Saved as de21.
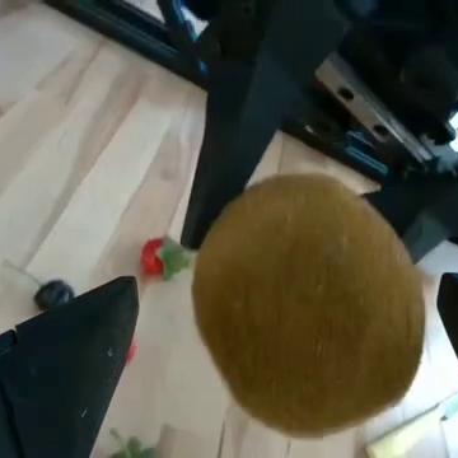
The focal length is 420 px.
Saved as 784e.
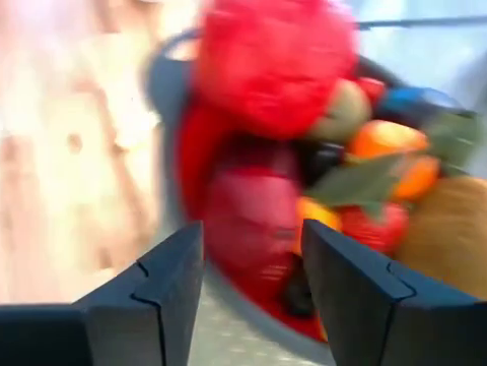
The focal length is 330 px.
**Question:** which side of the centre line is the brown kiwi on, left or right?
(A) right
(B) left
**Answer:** A

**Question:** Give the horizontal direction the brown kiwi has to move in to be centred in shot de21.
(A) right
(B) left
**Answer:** B

